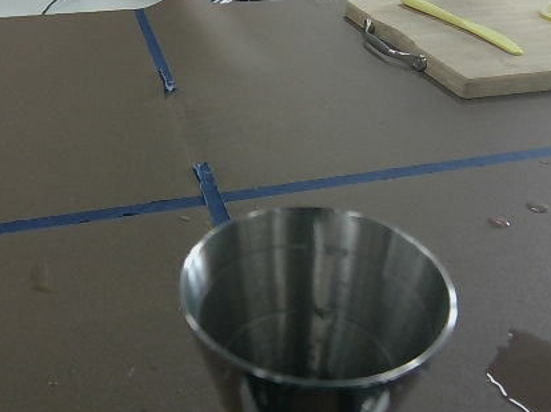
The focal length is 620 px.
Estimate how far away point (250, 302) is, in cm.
19.6
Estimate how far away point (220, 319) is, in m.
0.19
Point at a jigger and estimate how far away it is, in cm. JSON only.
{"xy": [318, 308], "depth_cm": 19.8}
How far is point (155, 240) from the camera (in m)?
0.32
